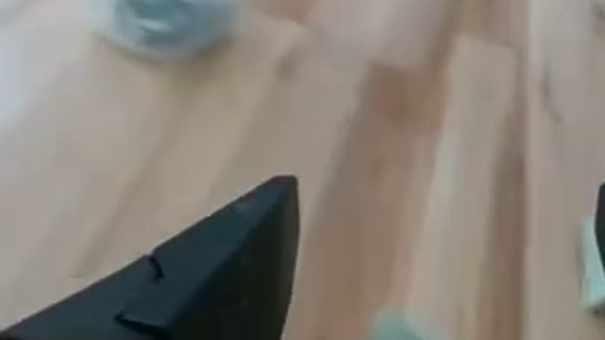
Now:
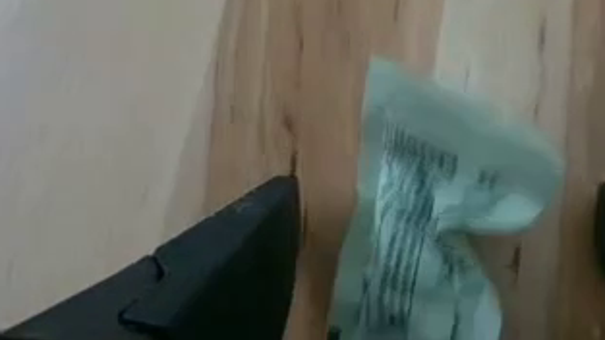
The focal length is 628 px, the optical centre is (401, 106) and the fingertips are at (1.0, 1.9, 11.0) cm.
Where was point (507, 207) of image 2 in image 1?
out of view
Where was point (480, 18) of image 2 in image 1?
[429, 295]
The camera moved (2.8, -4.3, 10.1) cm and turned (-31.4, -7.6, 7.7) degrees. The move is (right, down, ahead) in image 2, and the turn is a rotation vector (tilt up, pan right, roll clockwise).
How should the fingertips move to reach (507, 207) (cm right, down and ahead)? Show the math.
Match in image 1: out of view, so can't triangulate
Estimated depth ~ 10.3 cm
Right of the camera = (x - centre x) * depth / focal length = (507 - 401) * 10.3 / 628 = 1.7 cm
Down from the camera = (y - centre y) * depth / focal length = (207 - 106) * 10.3 / 628 = 1.7 cm
From the fingertips = (right, down, depth) - fingertips = (1.7, 1.7, 10.3) - (1.0, 1.9, 11.0) = (0.7, -0.2, -0.7) cm
If I closed now, would that point be between the fingertips? yes
